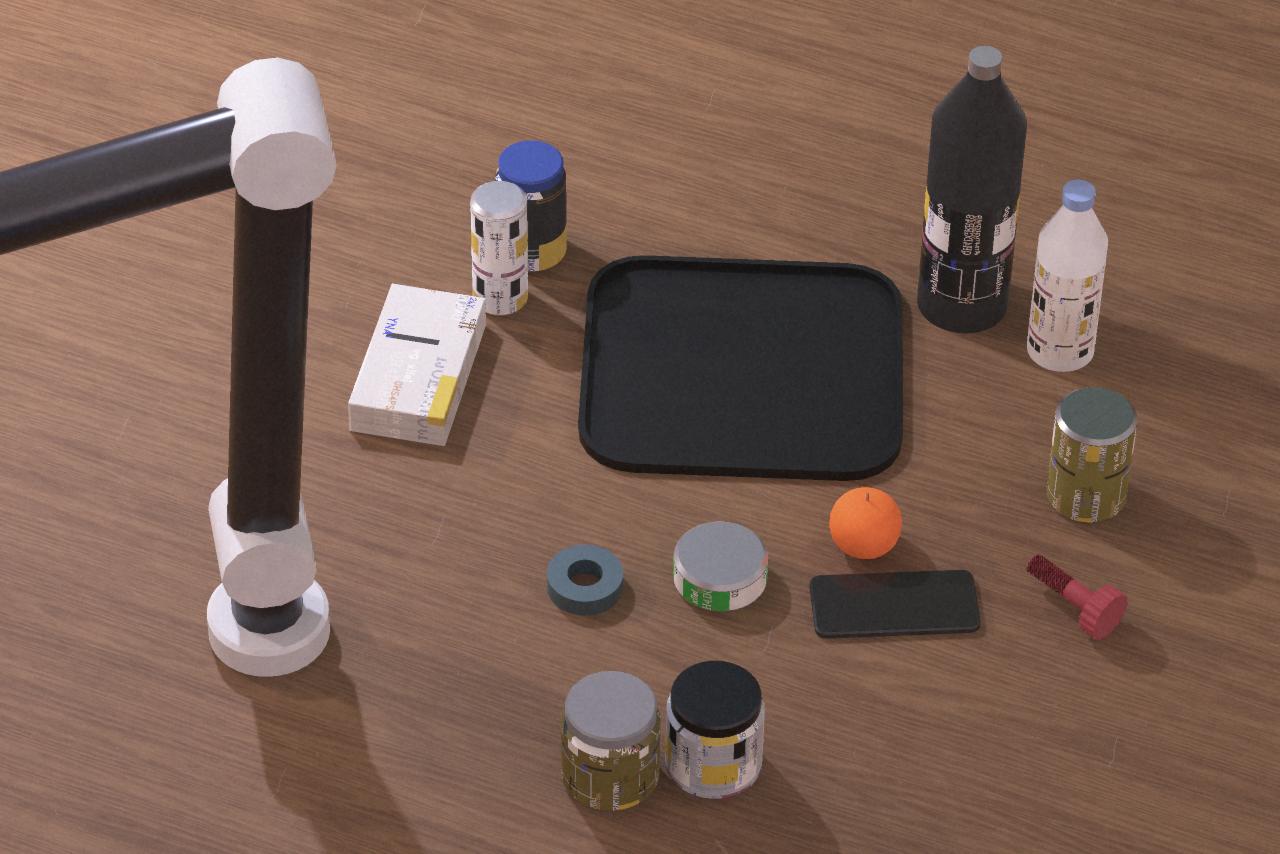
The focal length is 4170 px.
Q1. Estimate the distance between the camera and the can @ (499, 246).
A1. 3.93 m

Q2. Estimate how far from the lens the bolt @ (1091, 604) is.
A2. 3.70 m

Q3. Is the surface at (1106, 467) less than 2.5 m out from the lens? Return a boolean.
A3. false

